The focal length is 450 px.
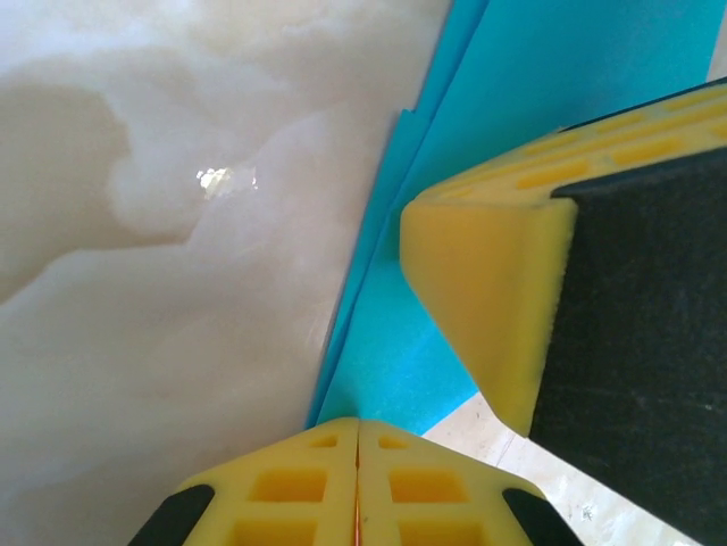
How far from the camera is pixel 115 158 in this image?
0.216ft

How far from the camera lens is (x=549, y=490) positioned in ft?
0.444

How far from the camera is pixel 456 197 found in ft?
0.243

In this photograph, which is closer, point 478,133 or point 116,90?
point 116,90

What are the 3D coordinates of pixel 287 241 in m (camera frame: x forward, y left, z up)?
(0.081, 0.012, 0.006)

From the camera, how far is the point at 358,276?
0.293 ft

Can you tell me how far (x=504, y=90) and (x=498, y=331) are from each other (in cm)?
6.4

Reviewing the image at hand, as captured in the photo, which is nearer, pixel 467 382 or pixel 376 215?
pixel 376 215

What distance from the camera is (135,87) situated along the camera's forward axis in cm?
6.5

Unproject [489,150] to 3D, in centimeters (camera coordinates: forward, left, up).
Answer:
(10.0, -3.0, 2.8)

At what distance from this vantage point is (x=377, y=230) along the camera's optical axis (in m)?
0.090

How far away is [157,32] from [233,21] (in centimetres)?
1.2

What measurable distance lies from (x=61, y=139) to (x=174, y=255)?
2.2cm

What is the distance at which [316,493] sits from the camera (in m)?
0.071

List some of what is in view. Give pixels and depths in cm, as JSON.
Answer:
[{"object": "plane", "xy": [398, 354], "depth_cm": 9.7}]

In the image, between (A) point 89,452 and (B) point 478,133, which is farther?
(B) point 478,133

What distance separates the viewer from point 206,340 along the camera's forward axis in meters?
0.077

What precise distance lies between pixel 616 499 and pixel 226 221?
6.53 inches
